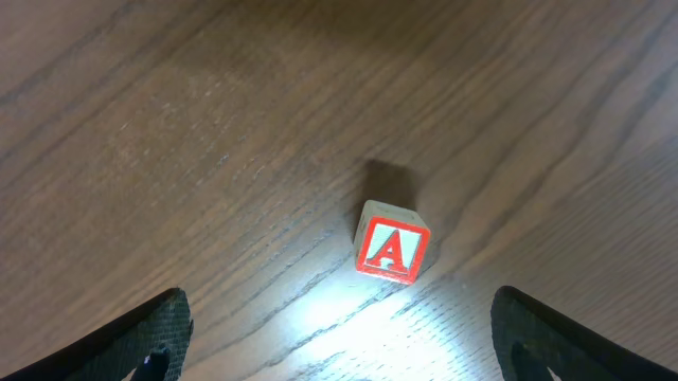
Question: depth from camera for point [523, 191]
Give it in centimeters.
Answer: 18.9 cm

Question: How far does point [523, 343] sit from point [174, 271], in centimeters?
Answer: 18.4 cm

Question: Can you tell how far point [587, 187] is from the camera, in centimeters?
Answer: 18.8 cm

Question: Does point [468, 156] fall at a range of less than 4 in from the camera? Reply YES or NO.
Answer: NO

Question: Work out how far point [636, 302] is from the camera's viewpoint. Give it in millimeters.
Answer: 203 mm

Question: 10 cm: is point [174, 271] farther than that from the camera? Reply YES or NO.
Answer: YES

